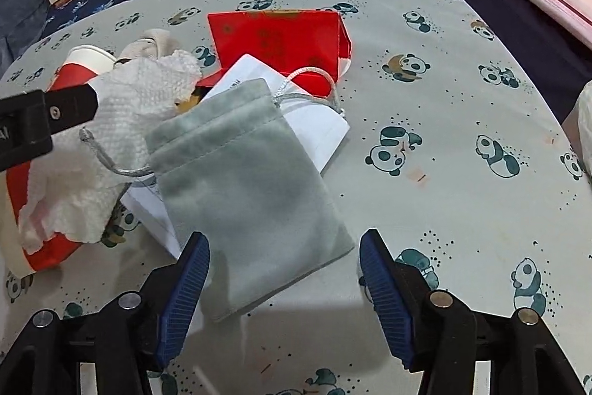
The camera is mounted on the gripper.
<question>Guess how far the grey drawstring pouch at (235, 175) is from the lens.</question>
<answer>~145 millimeters</answer>
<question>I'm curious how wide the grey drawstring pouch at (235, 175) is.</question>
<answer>~72 millimeters</answer>
